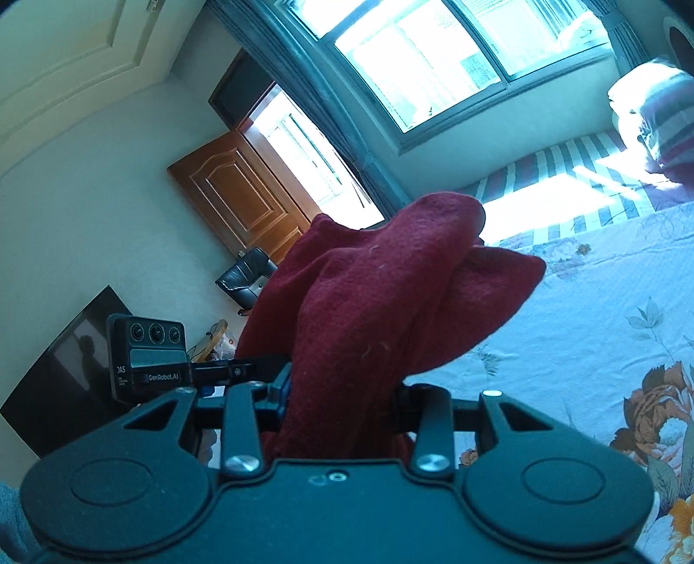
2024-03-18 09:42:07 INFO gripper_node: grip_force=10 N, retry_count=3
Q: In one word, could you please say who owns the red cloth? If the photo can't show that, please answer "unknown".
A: Unknown
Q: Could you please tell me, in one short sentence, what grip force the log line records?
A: The log line records a grip force of 10 N.
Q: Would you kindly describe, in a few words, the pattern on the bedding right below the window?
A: Light and dark stripes
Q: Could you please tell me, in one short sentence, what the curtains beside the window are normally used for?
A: They are normally used to block light and give privacy.
Q: How far away from the viewer does the surface at [443, 44] sit in m? No need to be exact. Leave out the unit.
A: 1.4
Q: What's the range from the camera to the wooden door at [243, 195] in m? No need to be exact. Leave out the unit.
A: 2.5
